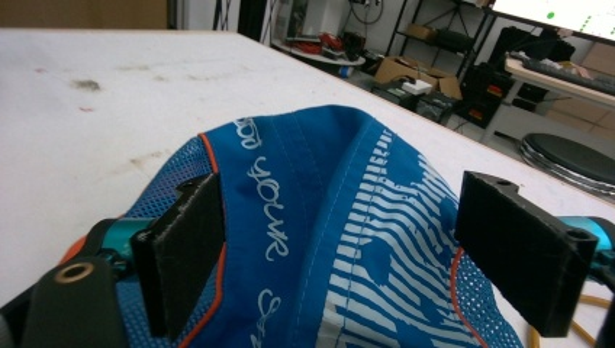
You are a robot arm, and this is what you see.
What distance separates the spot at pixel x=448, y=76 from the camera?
264.4 centimetres

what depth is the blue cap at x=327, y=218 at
8.5 centimetres

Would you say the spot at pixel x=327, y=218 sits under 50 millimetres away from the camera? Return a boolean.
false

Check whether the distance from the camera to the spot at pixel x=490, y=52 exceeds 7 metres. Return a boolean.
false

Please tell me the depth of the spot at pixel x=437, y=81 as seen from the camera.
241.0 centimetres

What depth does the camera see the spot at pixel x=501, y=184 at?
8.2 centimetres

